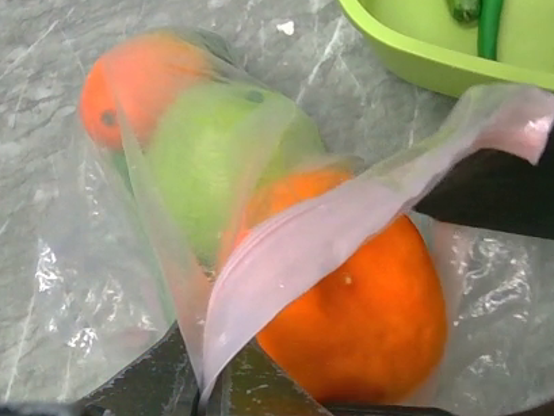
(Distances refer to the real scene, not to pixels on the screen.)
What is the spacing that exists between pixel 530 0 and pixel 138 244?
0.29 metres

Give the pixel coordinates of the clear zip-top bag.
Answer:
(79, 277)

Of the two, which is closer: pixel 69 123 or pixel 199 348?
pixel 199 348

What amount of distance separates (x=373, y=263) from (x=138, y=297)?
0.706 ft

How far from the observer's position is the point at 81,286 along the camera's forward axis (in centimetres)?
37.0

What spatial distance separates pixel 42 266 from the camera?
38.0 cm

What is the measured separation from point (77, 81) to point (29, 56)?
0.158ft

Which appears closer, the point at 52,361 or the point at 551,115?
the point at 551,115

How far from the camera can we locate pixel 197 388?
0.09m

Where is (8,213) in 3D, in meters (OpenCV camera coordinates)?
(-0.186, 0.004, 0.395)

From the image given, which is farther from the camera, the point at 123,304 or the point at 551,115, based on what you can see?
the point at 123,304

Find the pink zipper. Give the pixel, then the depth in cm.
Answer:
(350, 214), 12.6 cm

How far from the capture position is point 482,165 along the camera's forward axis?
187 mm

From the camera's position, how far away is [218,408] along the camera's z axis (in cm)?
7.9

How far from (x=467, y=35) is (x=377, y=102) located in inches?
2.78

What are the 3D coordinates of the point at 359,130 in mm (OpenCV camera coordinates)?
(52, -49, 380)

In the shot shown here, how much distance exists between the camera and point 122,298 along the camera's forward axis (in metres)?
0.36

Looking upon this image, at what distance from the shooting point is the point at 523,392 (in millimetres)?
323

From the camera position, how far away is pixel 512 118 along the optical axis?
152 millimetres
